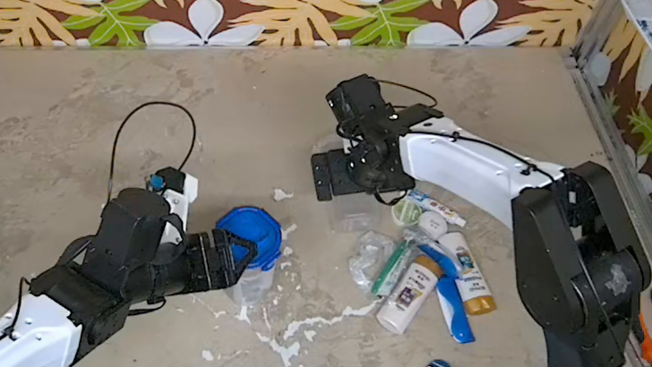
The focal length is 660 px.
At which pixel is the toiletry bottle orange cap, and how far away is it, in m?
(454, 248), 0.952 m
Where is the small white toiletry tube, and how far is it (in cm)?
(407, 296), 90.5 cm
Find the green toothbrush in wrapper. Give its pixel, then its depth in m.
(400, 249), 0.946 m
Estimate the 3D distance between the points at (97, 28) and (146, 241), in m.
0.67
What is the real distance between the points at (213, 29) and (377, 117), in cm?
51.7
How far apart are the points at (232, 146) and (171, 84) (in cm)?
17.9
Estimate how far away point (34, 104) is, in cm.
115.0
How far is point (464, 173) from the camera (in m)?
0.64
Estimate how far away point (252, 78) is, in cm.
120.7
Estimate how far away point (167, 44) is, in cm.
126.4
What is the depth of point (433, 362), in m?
0.87
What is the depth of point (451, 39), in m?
1.26
